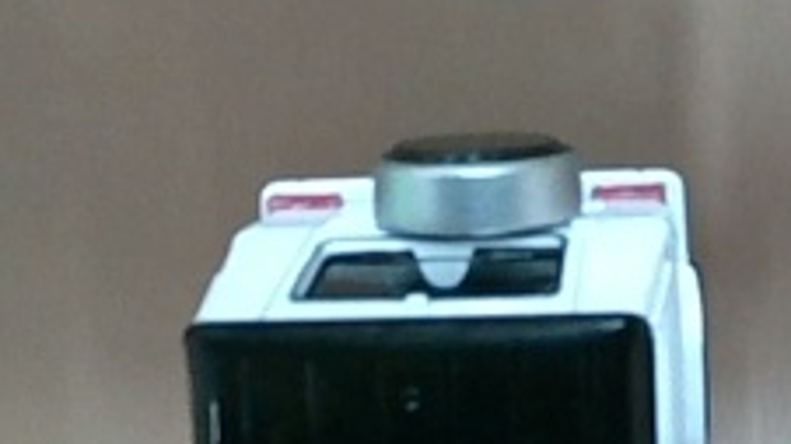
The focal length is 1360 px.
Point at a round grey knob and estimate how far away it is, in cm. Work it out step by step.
Pixel: (474, 180)
Edges: (376, 187), (579, 187)
Size in the image = 579 - 376 = 203 px
Actual size ~ 2.0 cm
Distance from the camera = focal length * actual size / size in the image = 1360 * 2.0 / 203 = 13.4 cm
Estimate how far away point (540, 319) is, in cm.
11.8
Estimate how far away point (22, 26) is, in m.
0.172
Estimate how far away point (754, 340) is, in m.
0.169
